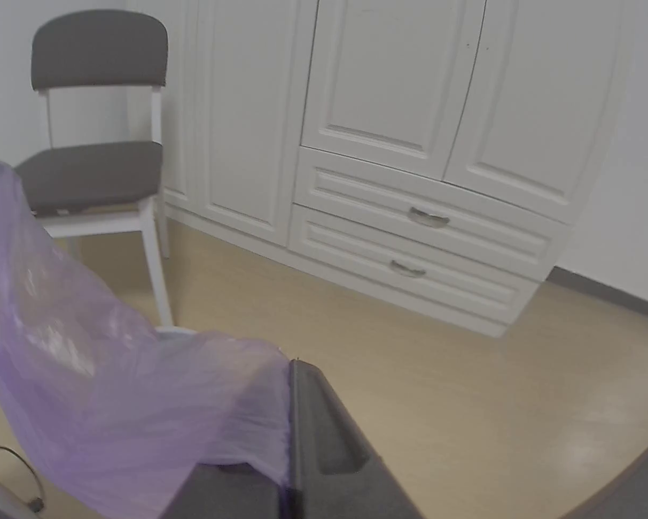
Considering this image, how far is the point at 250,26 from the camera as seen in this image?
58.8cm

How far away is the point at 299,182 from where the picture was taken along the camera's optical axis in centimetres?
80.7

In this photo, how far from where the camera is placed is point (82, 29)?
1.252ft

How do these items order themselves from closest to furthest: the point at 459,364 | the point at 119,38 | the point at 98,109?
the point at 119,38, the point at 459,364, the point at 98,109

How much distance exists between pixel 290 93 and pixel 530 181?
67.1 cm

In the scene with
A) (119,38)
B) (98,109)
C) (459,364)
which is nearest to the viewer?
(119,38)

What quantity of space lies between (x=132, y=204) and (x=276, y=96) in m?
0.49

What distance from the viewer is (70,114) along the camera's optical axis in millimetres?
760

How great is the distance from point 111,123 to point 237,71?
817 millimetres

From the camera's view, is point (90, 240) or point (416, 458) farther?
point (90, 240)

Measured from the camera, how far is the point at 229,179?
34.85 inches

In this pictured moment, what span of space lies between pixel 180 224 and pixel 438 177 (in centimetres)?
101.3

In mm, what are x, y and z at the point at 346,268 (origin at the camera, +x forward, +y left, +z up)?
(924, -75, -30)

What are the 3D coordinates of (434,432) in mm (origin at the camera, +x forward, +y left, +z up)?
(605, -271, -414)

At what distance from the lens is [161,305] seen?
57.8cm

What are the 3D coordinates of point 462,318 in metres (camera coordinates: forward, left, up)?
(0.883, -0.458, -0.198)

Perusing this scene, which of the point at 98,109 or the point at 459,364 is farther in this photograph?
the point at 98,109

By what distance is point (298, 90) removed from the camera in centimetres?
66.1

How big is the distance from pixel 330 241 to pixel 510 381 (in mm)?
714

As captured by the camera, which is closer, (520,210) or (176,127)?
(520,210)

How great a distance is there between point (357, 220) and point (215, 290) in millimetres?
497

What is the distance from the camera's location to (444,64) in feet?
1.74

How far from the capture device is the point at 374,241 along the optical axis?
837 mm
